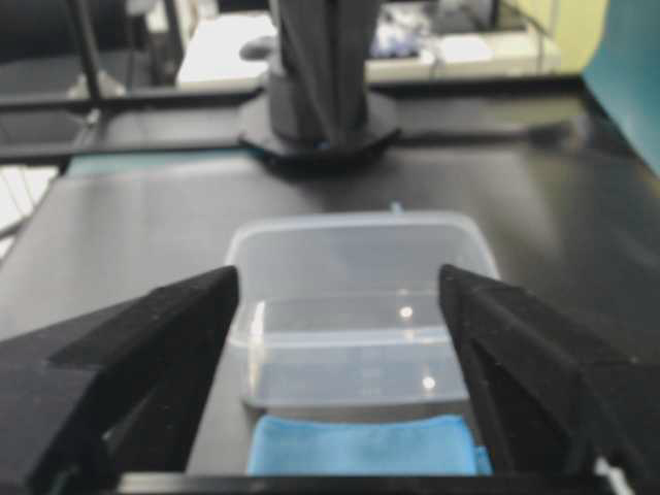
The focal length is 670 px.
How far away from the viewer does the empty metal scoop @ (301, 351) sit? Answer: empty metal scoop not visible
Find the container and give the pixel. Answer: (361, 310)
